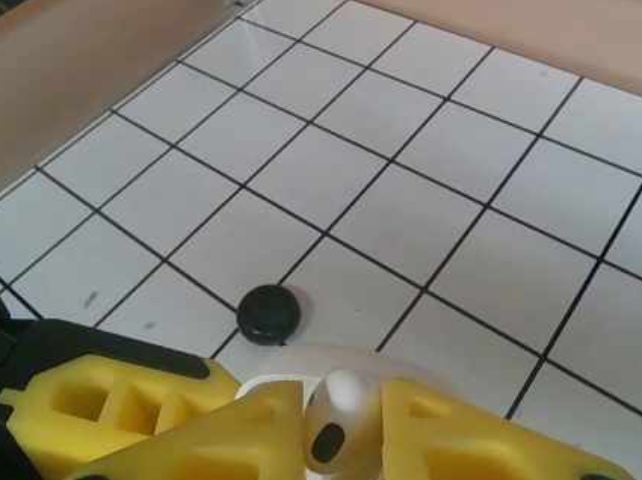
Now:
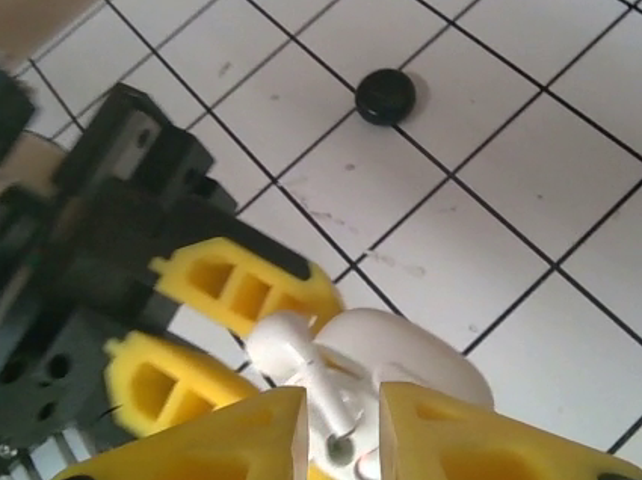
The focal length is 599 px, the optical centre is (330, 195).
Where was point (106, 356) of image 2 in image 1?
moved
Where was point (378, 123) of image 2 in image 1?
[264, 343]
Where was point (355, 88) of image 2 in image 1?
[236, 307]
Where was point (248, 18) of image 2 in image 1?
[115, 244]
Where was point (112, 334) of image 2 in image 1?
moved
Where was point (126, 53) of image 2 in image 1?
out of view
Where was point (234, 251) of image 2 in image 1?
moved
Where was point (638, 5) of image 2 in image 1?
[491, 204]
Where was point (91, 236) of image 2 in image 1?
moved
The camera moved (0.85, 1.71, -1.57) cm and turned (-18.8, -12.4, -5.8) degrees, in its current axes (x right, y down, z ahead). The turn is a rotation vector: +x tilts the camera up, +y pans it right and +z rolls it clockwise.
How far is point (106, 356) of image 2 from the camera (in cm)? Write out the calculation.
In image 1: it moved, so can't triangulate
Estimated depth ≈ 14.2 cm
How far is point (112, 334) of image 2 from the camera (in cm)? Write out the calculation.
In image 1: it moved, so can't triangulate
Estimated depth ≈ 14.3 cm
